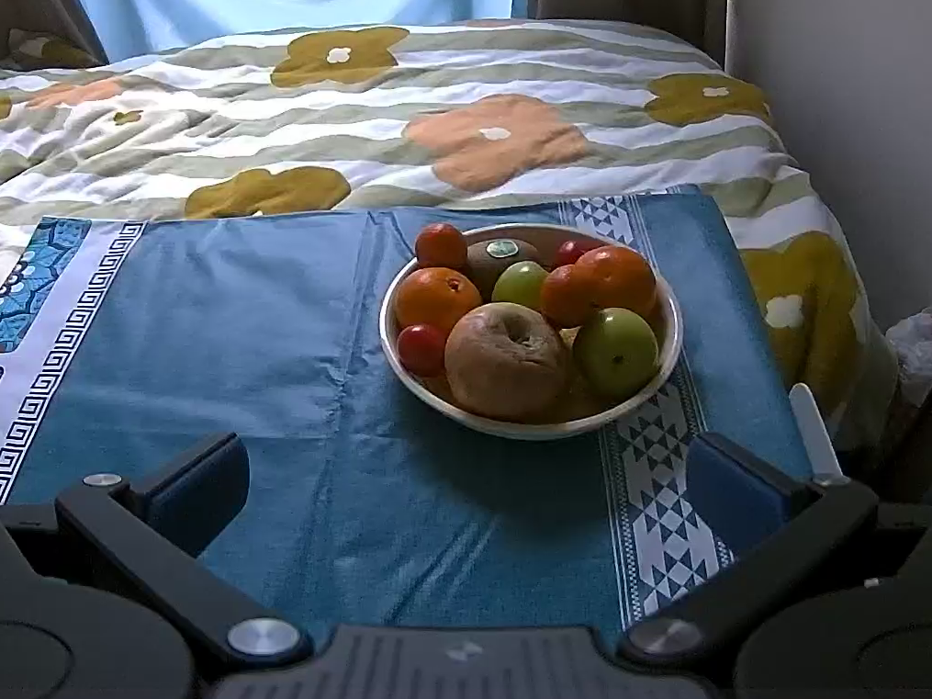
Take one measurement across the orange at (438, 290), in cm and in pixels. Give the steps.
Actual span ≈ 4.0 cm
Edges: (435, 326), (441, 267)
Span in the image = √((441 − 435)² + (326 − 267)²) = 59 px
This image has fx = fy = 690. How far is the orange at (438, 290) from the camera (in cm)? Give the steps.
Depth = focal length × actual span / span in the image = 690 × 4.0 / 59 = 46.8 cm
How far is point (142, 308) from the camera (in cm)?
51.6
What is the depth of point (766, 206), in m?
0.872
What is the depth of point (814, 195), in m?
0.846
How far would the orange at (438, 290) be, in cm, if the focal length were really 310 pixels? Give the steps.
Depth = focal length × actual span / span in the image = 310 × 4.0 / 59 = 21.0 cm
